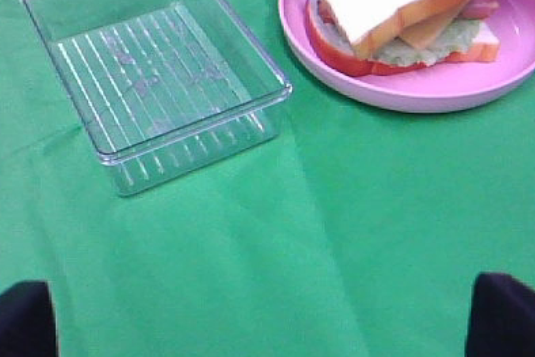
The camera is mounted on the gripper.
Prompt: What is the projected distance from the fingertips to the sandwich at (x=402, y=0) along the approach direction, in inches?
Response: 14.1

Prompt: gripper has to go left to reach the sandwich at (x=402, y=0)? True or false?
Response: false

